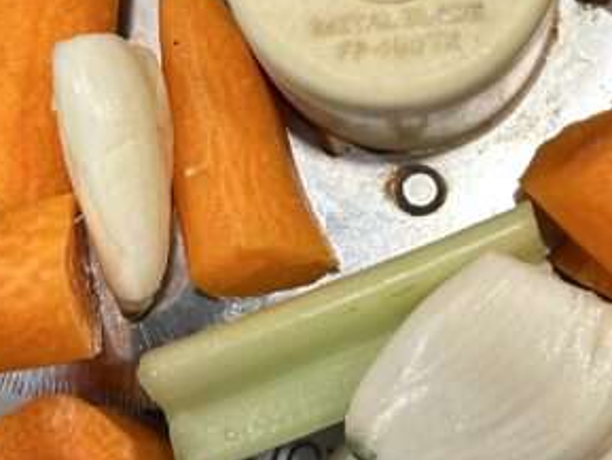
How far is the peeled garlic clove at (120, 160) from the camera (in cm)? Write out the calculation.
Edge pixels: (91, 34), (147, 313)
Actual span: about 3.6 cm
Apparent span = sqrt((147 - 91)^2 + (313 - 34)^2) = 285 px
Focal length: about 1700 px
Distance from the camera = focal length * actual span / apparent span = 1700 * 3.6 / 285 = 21.5 cm
